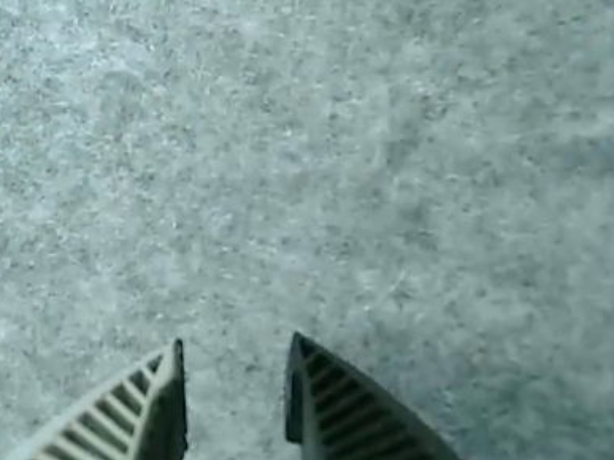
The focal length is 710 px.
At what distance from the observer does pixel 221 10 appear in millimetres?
173

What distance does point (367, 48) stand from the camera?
162 millimetres

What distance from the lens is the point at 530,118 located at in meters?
0.151

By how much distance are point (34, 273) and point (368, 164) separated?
0.084m

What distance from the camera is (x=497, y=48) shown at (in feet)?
0.511

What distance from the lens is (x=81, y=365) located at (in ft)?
0.535

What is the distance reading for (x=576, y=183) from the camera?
0.480 feet

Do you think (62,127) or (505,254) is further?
(62,127)

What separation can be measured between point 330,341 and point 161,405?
51 millimetres

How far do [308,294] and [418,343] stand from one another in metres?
0.025

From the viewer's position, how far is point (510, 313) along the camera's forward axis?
0.144 m

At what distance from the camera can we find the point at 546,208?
14.7 centimetres

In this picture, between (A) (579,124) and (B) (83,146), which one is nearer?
(A) (579,124)

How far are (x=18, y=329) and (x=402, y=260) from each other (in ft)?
0.303

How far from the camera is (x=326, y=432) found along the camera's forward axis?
10.2cm

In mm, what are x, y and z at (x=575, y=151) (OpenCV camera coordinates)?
(53, -16, 148)

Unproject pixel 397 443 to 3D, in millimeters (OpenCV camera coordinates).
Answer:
(12, 29, 99)

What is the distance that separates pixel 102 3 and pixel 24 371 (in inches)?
3.68

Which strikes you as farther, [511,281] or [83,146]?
[83,146]

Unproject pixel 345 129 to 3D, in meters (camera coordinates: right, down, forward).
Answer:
(0.008, -0.022, 0.159)

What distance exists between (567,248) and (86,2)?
0.129 meters
